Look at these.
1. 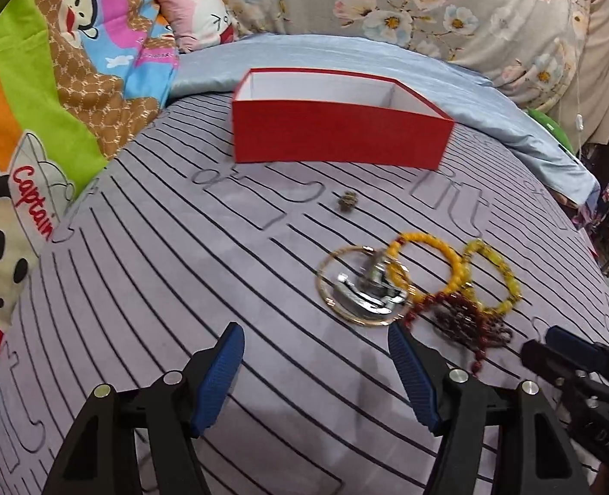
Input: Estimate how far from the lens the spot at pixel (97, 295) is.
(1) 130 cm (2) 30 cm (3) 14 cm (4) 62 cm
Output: 3
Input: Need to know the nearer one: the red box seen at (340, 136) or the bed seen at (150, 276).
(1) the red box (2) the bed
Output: 2
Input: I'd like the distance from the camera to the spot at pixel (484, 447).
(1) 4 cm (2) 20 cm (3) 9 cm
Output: 3
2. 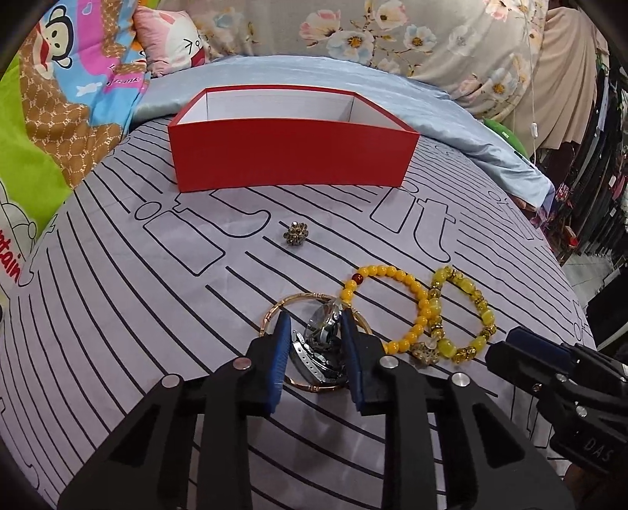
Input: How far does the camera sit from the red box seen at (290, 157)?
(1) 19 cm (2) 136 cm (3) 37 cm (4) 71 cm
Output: 1
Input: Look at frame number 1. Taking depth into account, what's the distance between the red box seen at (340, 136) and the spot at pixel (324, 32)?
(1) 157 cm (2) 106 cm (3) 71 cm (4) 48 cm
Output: 2
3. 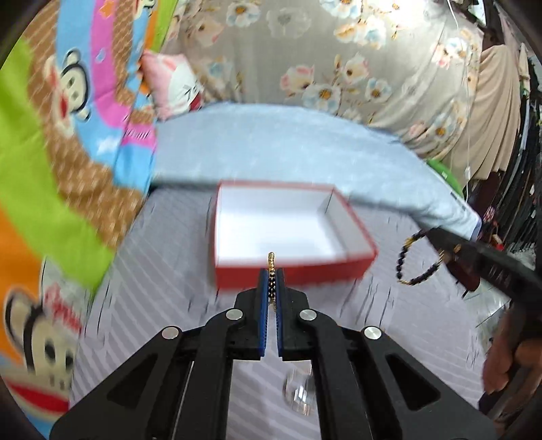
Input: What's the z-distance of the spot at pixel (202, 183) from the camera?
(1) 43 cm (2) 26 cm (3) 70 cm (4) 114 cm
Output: 1
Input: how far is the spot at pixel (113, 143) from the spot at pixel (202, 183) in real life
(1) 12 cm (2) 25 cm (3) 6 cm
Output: 2
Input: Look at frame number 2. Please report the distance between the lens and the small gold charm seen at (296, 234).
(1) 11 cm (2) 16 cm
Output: 2
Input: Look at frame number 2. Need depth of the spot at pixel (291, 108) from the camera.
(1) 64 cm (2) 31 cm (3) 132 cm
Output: 2
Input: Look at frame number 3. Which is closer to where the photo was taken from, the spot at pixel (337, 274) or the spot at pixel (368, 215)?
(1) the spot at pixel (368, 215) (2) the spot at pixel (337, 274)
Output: 2
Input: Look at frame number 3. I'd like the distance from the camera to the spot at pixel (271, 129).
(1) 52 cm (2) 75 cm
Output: 2
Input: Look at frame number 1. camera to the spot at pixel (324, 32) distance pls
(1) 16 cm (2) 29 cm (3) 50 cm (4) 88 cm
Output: 4
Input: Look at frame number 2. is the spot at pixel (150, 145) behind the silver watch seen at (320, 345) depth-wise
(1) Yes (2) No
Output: 1
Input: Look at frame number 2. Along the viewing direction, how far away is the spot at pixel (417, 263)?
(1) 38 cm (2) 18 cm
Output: 2
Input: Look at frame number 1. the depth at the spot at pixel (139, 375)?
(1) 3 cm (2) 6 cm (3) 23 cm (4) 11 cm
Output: 4
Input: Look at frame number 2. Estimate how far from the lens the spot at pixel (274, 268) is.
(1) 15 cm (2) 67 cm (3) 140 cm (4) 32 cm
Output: 1
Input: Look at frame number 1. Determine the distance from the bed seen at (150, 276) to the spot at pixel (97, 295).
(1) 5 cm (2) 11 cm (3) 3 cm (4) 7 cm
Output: 1
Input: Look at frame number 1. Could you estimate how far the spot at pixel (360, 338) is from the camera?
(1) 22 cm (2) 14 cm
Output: 2
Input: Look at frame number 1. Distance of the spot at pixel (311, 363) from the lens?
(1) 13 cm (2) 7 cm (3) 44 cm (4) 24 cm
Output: 1
